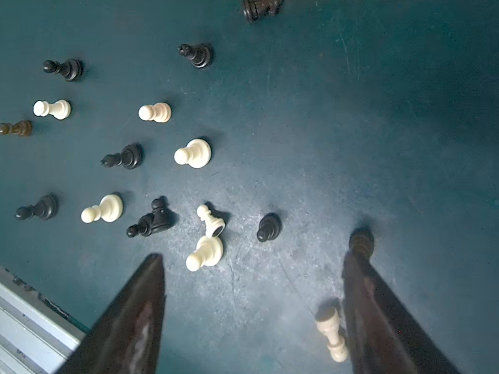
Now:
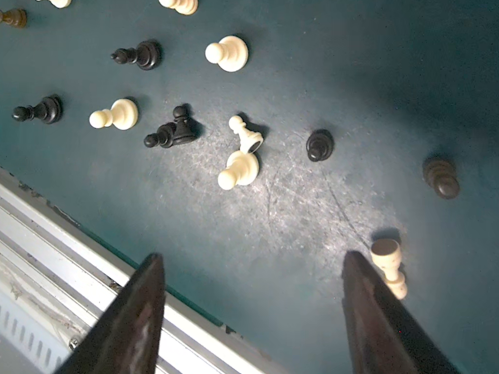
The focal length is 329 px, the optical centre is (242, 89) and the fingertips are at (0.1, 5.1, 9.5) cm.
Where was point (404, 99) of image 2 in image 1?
[330, 184]
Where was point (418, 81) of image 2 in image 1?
[338, 169]
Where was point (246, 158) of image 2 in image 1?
[211, 241]
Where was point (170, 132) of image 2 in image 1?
[149, 222]
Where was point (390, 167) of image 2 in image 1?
[326, 242]
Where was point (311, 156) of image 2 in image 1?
[259, 237]
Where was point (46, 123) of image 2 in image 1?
[43, 219]
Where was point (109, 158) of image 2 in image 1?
[97, 249]
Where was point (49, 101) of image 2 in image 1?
[46, 199]
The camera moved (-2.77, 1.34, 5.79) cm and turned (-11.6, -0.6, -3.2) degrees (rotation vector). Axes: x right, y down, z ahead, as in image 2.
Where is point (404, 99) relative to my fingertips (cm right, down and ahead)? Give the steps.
Match in image 1: (330, 184)
Lens distortion: small
Without the rotation = (330, 184) rotated by (11.6, 0.6, 3.2) degrees = (327, 120)
Disparity in x = 327 - 404 = -77 px
Pixels from centre = 327 - 242 = 85 px
Depth = (focal length * move right - pixels from centre * move ahead) / disparity = (329 * (-2.77) - 85 * 5.79) / (-77) = (-911.33 - 492.15) / (-77) = -1403.48 / (-77) = 18.2 cm
Right of the camera = (x - centre x) * depth / focal length = (404 - 242) * 18.2 / 329 = 9.0 cm
Down from the camera = (y - centre y) * depth / focal length = (99 - 89) * 18.2 / 329 = 0.6 cm
Offset = (right, down, depth) - fingertips = (9.0, 0.6, 18.2) - (0.1, 5.1, 9.5) = (8.9, -4.5, 8.7) cm
Between the fingers? no
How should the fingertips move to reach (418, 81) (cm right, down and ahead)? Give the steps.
Match in image 1: (338, 169)
Lens distortion: small
Without the rotation = (338, 169) rotated by (11.6, 0.6, 3.2) degrees = (336, 106)
Disparity in x = 336 - 418 = -82 px
Pixels from centre = 336 - 242 = 94 px
Depth = (focal length * move right - pixels from centre * move ahead) / disparity = (329 * (-2.77) - 94 * 5.79) / (-82) = (-911.33 - 544.26) / (-82) = -1455.59 / (-82) = 17.8 cm
Right of the camera = (x - centre x) * depth / focal length = (418 - 242) * 17.8 / 329 = 9.5 cm
Down from the camera = (y - centre y) * depth / focal length = (81 - 89) * 17.8 / 329 = -0.4 cm
Offset = (right, down, depth) - fingertips = (9.5, -0.4, 17.8) - (0.1, 5.1, 9.5) = (9.4, -5.5, 8.3) cm
Between the fingers? no
